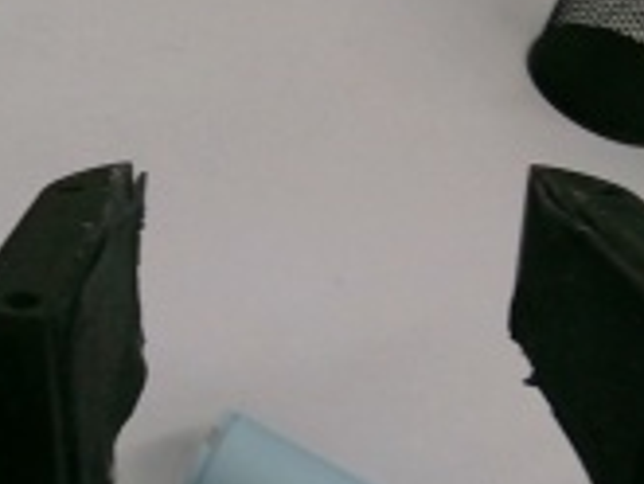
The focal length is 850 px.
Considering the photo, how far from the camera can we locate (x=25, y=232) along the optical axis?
88mm

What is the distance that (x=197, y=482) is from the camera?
0.207m

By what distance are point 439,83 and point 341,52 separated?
45 millimetres

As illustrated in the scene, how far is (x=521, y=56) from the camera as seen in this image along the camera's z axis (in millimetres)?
413

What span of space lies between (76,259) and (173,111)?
0.812 feet

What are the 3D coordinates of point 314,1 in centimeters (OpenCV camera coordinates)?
(-0.4, -11.3, 39.8)

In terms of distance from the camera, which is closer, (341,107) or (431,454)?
(431,454)

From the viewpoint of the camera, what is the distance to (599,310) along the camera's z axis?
0.091m

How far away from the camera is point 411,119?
35.8cm

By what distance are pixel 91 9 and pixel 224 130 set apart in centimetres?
8.5

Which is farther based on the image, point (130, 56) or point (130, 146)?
point (130, 56)

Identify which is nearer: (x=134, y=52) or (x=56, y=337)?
(x=56, y=337)

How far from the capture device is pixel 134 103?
32.0cm

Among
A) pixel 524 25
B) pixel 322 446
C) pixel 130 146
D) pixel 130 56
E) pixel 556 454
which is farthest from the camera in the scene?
pixel 524 25

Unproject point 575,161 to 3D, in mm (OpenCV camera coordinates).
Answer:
(107, -34, 367)

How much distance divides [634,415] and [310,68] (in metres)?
0.296

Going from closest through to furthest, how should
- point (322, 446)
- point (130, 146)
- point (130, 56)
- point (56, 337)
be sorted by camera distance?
point (56, 337) → point (322, 446) → point (130, 146) → point (130, 56)

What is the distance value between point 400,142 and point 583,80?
0.092 m

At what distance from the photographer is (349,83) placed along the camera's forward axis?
1.189ft

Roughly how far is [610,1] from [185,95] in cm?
17.8

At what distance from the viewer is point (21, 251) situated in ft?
0.278

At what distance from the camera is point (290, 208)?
304 millimetres

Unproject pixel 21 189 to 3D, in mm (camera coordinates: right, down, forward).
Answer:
(-101, -18, 278)
